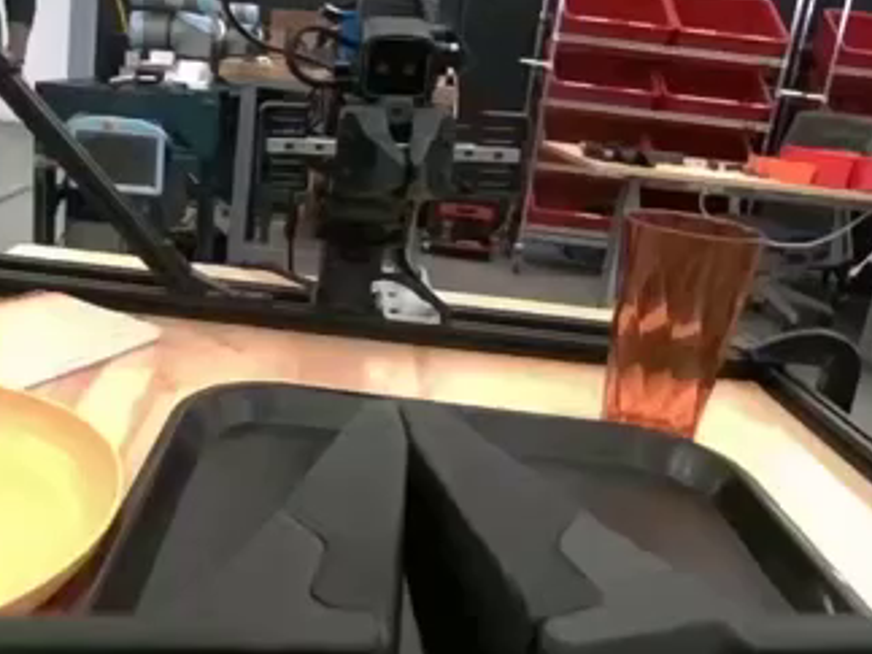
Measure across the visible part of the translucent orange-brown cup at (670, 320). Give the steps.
Real span ≈ 7.0 cm
Opposite edges: (619, 308), (729, 334)
Span in pixels = √((729 − 619)² + (334 − 308)²) = 113 px
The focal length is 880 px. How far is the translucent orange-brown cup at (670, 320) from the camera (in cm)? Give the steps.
Distance from the camera = focal length × real span / span in pixels = 880 × 7.0 / 113 = 54.5 cm
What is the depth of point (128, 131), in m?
2.600
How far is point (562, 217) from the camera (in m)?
3.731
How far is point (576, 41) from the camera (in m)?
3.687
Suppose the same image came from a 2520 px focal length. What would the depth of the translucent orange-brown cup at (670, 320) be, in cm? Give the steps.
Distance from the camera = focal length × real span / span in pixels = 2520 × 7.0 / 113 = 156.1 cm
